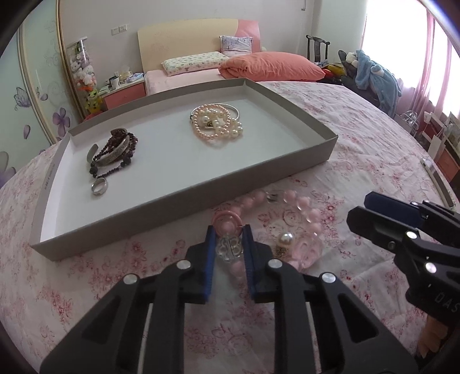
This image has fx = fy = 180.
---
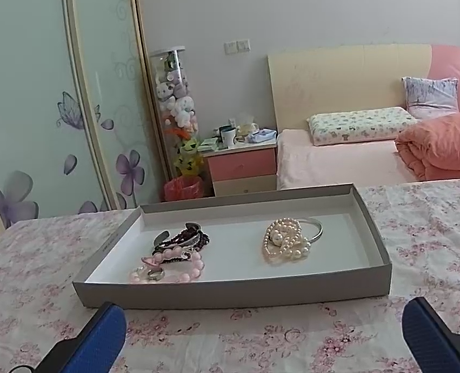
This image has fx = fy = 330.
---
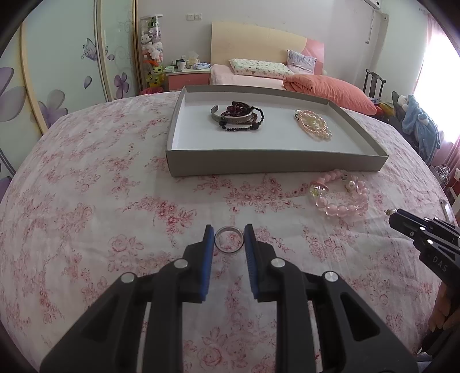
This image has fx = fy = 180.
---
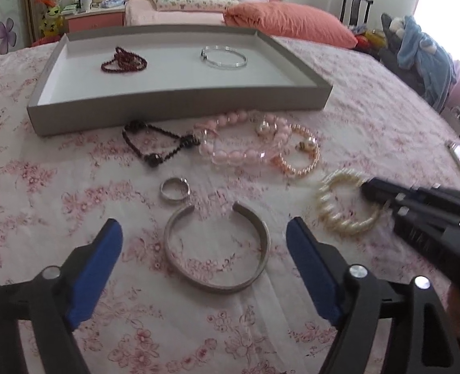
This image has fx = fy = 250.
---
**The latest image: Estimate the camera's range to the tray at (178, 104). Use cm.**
20.9 cm.

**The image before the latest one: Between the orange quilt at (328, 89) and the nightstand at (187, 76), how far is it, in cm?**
135.2 cm.

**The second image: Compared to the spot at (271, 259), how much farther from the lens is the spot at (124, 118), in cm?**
162.2 cm.

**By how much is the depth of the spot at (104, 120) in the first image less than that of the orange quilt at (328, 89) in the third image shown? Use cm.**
73.5 cm.

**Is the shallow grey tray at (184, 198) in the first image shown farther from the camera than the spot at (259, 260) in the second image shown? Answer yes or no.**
No.

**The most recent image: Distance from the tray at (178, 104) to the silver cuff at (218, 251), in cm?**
13.1 cm.

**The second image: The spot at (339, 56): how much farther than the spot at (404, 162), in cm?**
66.1 cm.

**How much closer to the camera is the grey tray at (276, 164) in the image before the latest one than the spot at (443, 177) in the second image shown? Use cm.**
89.5 cm.

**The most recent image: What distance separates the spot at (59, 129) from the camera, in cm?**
17.9 cm.

